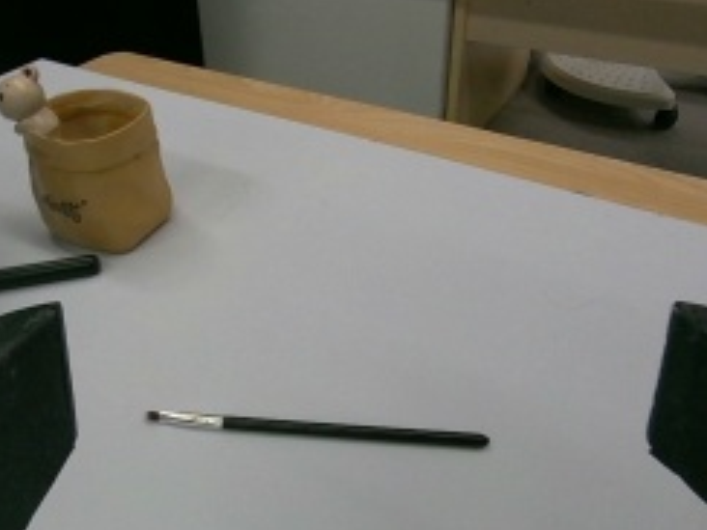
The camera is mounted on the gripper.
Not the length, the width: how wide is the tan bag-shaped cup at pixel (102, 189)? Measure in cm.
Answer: 7.7 centimetres
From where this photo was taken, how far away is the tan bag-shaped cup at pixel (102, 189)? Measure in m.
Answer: 0.358 metres
